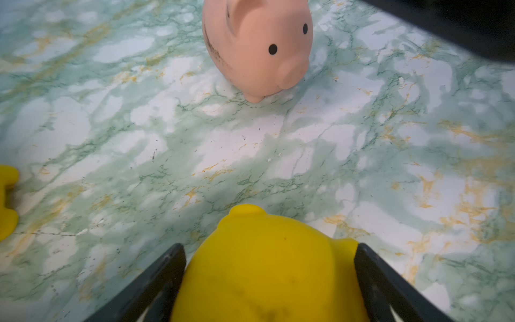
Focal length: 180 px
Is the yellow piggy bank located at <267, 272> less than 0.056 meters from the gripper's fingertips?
yep
